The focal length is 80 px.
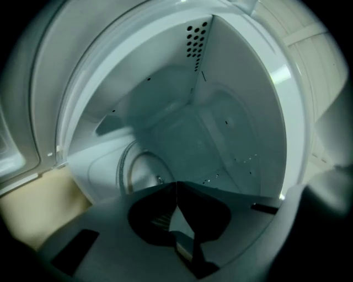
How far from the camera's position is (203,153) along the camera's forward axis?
0.276 m

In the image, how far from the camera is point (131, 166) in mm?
154

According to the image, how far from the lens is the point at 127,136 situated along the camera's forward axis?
172mm

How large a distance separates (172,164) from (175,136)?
98 mm

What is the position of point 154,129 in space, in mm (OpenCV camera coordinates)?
(-74, -41, 276)

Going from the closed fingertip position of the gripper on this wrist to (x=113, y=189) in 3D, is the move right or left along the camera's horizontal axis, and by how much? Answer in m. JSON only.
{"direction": "left", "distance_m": 0.101}

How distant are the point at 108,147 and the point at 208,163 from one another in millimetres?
289

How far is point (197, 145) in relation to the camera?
274mm

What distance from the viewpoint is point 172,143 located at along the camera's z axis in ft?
0.920

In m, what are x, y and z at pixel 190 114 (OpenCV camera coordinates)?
(0.046, -0.085, 0.258)

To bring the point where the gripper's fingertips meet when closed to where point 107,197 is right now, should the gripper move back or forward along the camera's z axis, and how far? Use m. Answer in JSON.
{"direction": "back", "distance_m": 0.028}

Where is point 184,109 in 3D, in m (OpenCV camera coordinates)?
(0.024, -0.101, 0.256)

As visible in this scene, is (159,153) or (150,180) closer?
(150,180)

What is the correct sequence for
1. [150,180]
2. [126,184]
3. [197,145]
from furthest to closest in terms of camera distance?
1. [197,145]
2. [150,180]
3. [126,184]

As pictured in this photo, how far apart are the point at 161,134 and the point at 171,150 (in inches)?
2.64

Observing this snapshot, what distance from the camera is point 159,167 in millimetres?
242

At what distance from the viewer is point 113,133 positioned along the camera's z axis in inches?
5.00

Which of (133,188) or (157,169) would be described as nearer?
(133,188)

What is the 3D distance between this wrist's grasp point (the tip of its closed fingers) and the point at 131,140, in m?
0.147

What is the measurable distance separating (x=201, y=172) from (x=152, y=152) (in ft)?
0.601

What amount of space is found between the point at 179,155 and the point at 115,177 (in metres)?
0.204

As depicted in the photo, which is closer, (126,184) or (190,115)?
(126,184)

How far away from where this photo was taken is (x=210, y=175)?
0.279 m

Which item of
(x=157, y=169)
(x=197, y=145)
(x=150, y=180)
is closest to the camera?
(x=150, y=180)

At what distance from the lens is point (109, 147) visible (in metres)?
0.121

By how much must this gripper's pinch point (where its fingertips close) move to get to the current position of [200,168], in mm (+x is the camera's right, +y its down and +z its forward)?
(78, 43, 172)

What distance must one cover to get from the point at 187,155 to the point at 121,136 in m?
0.205
